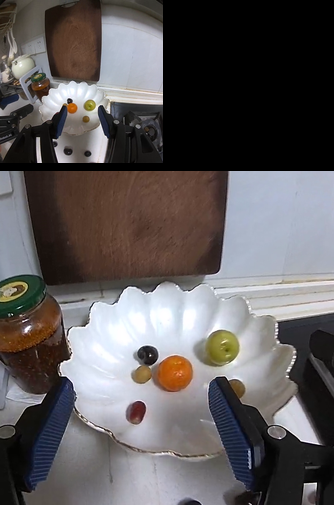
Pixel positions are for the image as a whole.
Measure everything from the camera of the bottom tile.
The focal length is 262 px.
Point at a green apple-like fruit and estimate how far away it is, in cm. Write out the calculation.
Location: (223, 347)
Endpoints: (222, 329), (222, 366)
Size in pixels = 366 - 329 = 37 px
Physical size ~ 4.9 cm
Distance = focal length * physical size / size in pixels = 262 * 4.9 / 37 = 34.7 cm
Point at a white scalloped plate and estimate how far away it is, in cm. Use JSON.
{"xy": [254, 322], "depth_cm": 35.5}
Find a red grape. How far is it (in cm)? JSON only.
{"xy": [136, 412], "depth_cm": 28.4}
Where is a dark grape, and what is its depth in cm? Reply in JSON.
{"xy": [147, 354], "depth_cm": 34.9}
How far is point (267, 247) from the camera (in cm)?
40.8
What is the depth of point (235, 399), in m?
0.10
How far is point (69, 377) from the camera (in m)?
0.28
